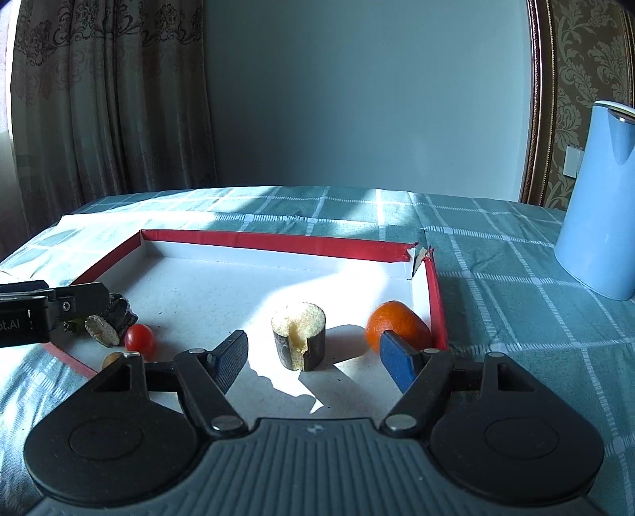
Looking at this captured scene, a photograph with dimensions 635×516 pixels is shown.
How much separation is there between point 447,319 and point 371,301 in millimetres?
67

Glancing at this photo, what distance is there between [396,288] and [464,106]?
2.639 ft

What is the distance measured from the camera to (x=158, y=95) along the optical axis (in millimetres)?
906

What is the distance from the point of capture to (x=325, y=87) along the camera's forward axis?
90.2cm

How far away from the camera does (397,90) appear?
81.2cm

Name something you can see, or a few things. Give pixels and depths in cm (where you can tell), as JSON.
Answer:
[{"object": "orange", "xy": [395, 325]}, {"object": "red-rimmed tray", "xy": [277, 240], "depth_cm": 28.6}, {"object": "checked cloth", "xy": [517, 317], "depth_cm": 21.7}, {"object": "blue kettle", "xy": [595, 198]}]

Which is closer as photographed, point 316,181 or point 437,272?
point 437,272

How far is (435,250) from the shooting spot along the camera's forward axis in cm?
32.3

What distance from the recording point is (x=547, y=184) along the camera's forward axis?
0.64 meters

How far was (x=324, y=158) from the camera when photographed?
1.03 metres

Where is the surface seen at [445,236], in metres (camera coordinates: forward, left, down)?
(0.350, -0.168, -0.036)

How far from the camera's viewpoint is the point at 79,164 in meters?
0.67

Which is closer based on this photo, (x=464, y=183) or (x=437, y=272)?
(x=437, y=272)

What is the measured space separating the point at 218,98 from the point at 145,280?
109.2cm

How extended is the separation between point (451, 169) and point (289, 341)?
0.90 metres

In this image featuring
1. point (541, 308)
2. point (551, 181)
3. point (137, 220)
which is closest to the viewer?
point (541, 308)

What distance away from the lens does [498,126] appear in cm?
71.5

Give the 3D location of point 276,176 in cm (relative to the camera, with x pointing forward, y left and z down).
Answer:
(115.0, 15.0, -35.2)
